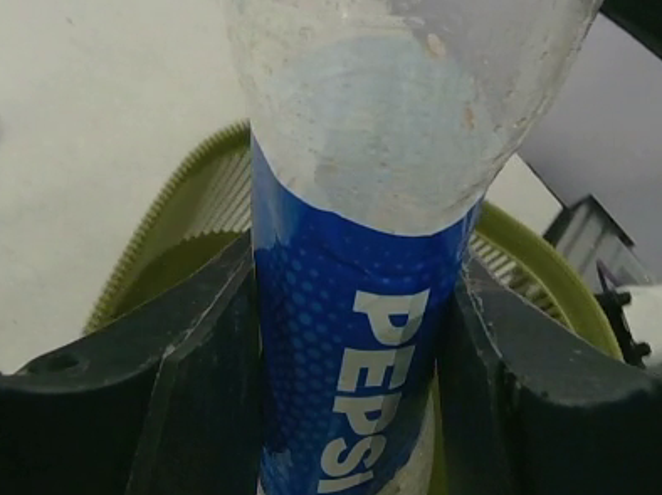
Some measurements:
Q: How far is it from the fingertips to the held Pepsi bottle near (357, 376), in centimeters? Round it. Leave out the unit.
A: 4
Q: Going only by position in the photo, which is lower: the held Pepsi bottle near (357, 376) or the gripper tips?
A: the held Pepsi bottle near (357, 376)
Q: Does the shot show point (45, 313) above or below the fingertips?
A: below
